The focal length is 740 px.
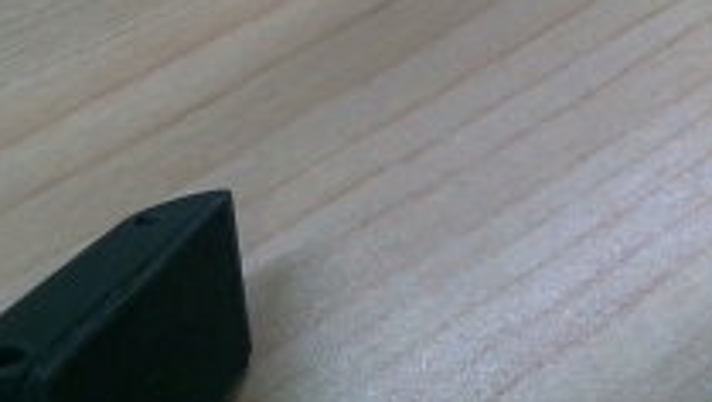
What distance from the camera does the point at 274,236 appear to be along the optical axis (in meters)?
0.145

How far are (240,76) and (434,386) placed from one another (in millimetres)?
77

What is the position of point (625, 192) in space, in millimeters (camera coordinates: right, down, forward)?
(51, -2, 136)

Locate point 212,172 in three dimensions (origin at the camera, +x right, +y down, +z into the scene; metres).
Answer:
(-0.027, -0.006, 0.154)

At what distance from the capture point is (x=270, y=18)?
6.58 inches

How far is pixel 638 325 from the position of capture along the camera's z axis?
12.5 cm

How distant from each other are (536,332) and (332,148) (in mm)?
54

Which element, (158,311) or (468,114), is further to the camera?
(468,114)

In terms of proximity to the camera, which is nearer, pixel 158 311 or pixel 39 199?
pixel 158 311

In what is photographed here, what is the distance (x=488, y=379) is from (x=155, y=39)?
0.336 ft

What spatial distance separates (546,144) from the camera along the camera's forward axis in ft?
0.468

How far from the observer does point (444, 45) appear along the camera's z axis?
0.156 meters

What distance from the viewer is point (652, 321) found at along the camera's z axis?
0.408ft

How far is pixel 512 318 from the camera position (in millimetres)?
129

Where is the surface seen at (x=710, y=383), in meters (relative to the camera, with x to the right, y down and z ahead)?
(0.060, 0.031, 0.118)

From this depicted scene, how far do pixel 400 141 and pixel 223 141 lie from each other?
0.036 metres

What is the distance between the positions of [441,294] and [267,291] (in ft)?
0.104

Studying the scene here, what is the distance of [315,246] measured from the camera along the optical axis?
0.142 metres

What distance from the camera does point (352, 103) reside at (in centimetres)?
15.4

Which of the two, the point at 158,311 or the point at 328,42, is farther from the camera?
the point at 328,42

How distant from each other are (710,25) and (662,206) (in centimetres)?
4.5
